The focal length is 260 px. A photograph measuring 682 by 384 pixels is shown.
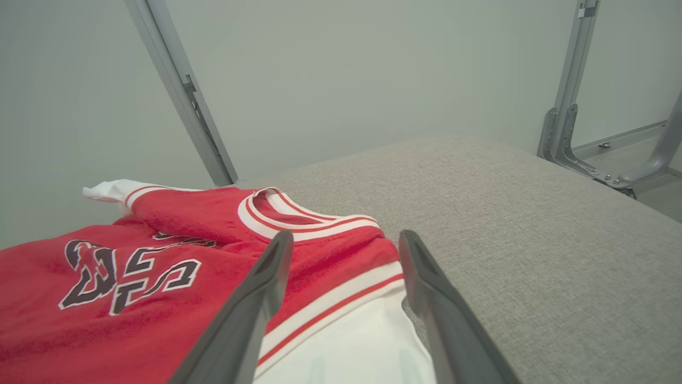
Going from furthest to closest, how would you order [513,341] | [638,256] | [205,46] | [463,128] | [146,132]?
[463,128]
[146,132]
[205,46]
[638,256]
[513,341]

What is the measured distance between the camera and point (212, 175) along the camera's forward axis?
2.266ft

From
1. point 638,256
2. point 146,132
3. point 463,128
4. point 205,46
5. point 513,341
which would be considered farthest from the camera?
point 463,128

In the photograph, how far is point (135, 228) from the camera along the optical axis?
27.5cm

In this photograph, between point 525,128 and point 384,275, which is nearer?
point 384,275

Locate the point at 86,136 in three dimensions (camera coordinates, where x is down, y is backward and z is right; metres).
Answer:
(-0.174, -0.573, -0.577)

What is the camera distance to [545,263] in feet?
0.61

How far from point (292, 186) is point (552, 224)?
27.3cm

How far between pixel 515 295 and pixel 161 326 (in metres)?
0.23

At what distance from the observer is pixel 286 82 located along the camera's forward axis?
0.61m

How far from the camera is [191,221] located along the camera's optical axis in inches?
9.08

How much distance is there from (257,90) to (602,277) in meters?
0.66

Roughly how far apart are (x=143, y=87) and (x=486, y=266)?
0.72 meters

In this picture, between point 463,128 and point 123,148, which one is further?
point 463,128

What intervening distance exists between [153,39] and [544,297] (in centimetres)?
74.5

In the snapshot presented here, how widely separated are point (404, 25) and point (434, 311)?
0.71 m

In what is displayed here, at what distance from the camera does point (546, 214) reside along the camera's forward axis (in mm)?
227

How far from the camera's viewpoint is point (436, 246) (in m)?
0.21

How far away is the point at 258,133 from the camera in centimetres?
65.7

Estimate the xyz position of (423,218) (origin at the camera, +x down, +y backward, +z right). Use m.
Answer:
(0.005, -0.238, 0.075)

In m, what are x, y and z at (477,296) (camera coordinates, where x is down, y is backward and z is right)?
(0.054, -0.169, 0.088)

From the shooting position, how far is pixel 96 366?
0.15 m
